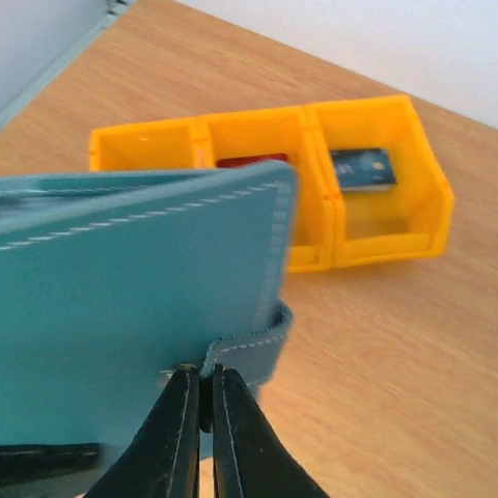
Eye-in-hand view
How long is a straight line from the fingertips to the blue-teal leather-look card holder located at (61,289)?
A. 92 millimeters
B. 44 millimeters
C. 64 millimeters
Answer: B
